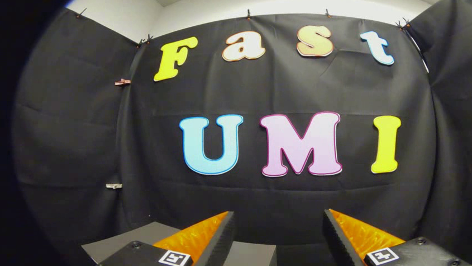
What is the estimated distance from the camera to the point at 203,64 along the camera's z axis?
72.6cm

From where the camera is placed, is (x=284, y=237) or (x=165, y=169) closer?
(x=284, y=237)

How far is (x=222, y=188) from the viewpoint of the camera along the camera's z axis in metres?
0.681

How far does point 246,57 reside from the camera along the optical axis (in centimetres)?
67.8

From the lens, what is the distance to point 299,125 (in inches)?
23.86

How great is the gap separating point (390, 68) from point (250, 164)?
2.396ft

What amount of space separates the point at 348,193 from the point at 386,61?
0.651 metres

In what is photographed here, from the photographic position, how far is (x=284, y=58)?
24.79 inches

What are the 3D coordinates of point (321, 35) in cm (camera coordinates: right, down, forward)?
(32.1, -47.5, 59.6)

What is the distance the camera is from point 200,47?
2.428 ft

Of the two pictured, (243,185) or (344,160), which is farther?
(243,185)

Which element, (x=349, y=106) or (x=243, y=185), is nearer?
(x=349, y=106)

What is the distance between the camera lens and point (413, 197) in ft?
1.434

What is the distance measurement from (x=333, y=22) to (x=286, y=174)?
2.530 ft

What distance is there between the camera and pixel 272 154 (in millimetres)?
632

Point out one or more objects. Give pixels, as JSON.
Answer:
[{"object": "square marker", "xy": [174, 258]}]

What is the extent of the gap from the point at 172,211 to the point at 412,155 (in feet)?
3.543

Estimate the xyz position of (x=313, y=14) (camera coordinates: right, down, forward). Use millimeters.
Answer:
(305, -625, 607)
